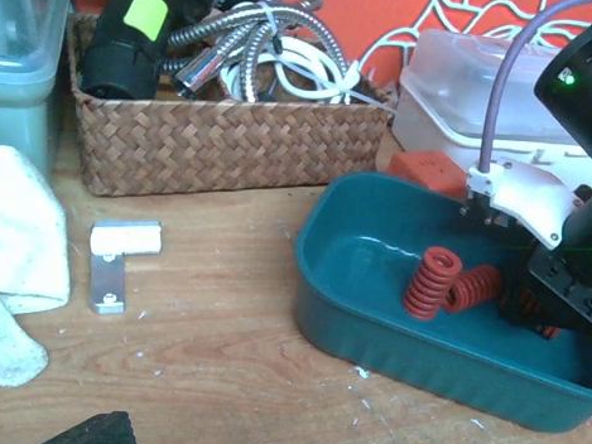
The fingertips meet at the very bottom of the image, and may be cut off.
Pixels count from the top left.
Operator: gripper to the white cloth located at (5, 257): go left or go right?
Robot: left
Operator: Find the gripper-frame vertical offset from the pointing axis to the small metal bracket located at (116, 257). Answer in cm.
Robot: 7.3 cm down
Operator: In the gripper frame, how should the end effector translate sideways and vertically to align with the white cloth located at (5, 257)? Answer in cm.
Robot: 21.7 cm left and 5.0 cm down
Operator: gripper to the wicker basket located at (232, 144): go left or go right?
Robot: left
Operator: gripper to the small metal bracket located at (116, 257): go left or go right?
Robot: left
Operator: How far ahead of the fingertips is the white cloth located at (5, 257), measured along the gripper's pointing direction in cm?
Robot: 18.8 cm
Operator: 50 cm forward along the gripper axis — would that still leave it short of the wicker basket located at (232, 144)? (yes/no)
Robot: no
